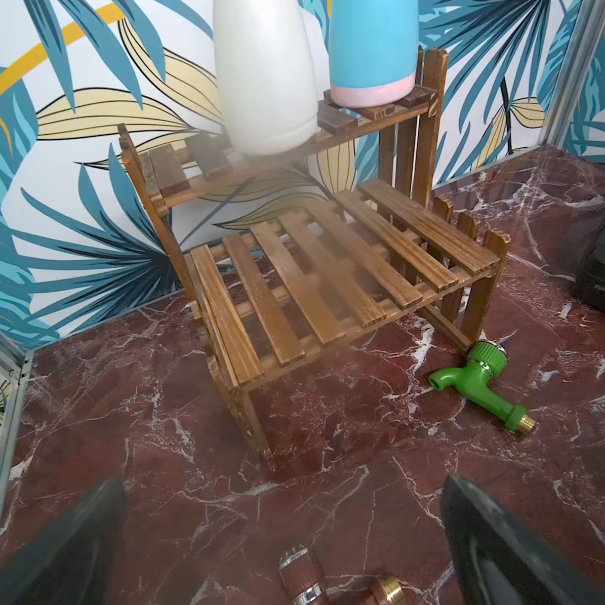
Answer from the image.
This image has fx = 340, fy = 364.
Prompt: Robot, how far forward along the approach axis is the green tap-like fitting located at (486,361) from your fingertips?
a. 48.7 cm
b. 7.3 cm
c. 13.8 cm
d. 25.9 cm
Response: d

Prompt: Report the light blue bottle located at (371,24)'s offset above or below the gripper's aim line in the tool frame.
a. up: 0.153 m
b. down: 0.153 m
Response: a

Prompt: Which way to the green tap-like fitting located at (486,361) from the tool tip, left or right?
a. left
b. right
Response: b

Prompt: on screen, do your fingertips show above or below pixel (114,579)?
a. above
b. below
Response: a

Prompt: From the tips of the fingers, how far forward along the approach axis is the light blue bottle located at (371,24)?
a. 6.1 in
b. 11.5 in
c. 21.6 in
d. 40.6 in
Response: b

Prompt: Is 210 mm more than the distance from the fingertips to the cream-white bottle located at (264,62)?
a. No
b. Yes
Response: a

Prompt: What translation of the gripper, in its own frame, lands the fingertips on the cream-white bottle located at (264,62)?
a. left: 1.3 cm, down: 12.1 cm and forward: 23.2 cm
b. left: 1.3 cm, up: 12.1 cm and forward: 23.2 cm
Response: b

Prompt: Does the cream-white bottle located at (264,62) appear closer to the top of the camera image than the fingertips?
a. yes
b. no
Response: a

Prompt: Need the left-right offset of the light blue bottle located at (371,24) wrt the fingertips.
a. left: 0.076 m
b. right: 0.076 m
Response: b

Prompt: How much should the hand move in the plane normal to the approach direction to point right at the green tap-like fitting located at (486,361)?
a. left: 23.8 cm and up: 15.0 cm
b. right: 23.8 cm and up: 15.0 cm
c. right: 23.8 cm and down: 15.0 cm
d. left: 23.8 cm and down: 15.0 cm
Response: c

